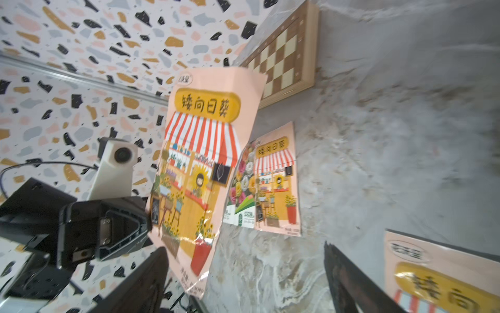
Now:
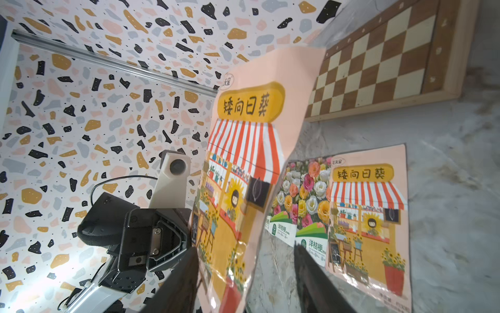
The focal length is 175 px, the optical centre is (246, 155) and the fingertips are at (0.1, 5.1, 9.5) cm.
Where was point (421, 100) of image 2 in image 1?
[296, 89]
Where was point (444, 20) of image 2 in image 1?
[300, 37]
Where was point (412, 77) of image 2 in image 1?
[288, 73]
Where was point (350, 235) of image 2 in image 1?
[267, 195]
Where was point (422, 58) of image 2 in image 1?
[292, 61]
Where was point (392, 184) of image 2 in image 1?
[288, 149]
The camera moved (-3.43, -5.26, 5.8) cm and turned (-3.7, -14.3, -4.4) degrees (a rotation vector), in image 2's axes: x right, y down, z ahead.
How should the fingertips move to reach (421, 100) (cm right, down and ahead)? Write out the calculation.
Match in image 1: (296, 89)
Lens distortion: small
With the camera's turn undone = (296, 89) rotated by (3.7, 14.3, 4.4) degrees = (357, 73)
Parallax in x = 357 − 421 = -64 px
Pixels from centre = 357 − 246 = 111 px
Depth = (focal length × move right − pixels from centre × move ahead) ÷ parallax = (175 × (-3.43) − 111 × 5.8) ÷ (-64) = (-600.25 − 643.8) ÷ (-64) = -1244.05 ÷ (-64) = 19.4 cm
Right of the camera ≈ 19.4 cm
Down from the camera ≈ -5.7 cm
Offset = (right, down, depth) − fingertips = (19.4, -5.7, 19.4) − (0.1, 5.1, 9.5) = (19.3, -10.8, 9.9) cm
Between the fingers? no
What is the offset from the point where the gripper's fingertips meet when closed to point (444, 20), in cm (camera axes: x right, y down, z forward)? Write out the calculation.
Match in image 1: (300, 37)
Lens distortion: small
With the camera's turn undone = (300, 37) rotated by (3.7, 14.3, 4.4) degrees = (369, 10)
Parallax in x = 369 − 444 = -75 px
Pixels from centre = 369 − 246 = 123 px
Depth = (focal length × move right − pixels from centre × move ahead) ÷ parallax = (175 × (-3.43) − 123 × 5.8) ÷ (-75) = (-600.25 − 713.4) ÷ (-75) = -1313.65 ÷ (-75) = 17.5 cm
Right of the camera ≈ 19.9 cm
Down from the camera ≈ -12.6 cm
Offset = (right, down, depth) − fingertips = (19.9, -12.6, 17.5) − (0.1, 5.1, 9.5) = (19.8, -17.7, 8.0) cm
Between the fingers? no
